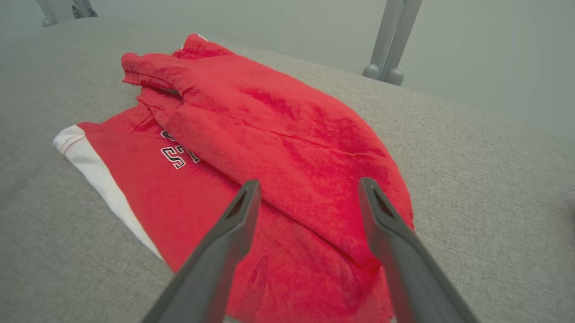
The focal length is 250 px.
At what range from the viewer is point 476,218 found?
7.32 inches

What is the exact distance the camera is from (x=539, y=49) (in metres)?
0.46

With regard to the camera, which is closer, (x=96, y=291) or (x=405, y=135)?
(x=96, y=291)

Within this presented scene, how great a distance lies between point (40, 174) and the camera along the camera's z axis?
8.43 inches

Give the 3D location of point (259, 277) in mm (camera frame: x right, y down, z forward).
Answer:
(-17, 70, 148)

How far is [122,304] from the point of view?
151 millimetres

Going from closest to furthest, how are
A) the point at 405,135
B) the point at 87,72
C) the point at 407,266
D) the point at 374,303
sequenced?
1. the point at 407,266
2. the point at 374,303
3. the point at 405,135
4. the point at 87,72

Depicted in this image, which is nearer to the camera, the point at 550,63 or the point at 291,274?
the point at 291,274

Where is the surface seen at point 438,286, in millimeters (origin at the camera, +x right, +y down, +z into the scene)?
(39, 32, 61)

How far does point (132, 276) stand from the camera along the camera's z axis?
0.16m

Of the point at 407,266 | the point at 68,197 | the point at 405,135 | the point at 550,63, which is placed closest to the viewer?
the point at 407,266

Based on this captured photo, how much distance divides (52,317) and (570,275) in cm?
35.1

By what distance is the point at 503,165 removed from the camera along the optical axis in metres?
0.23

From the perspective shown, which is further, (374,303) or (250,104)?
(250,104)

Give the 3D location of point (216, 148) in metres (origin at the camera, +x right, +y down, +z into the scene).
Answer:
(-0.053, -0.010, 0.187)

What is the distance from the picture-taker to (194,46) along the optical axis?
303mm

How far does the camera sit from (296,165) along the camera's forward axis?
0.581 feet

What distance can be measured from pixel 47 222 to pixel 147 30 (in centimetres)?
36.5

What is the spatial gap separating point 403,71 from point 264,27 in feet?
1.25

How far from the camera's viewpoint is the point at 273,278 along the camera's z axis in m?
0.15

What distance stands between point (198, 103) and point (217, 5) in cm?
61.2

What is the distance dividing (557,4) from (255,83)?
1.991 feet

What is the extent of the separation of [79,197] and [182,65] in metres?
0.14
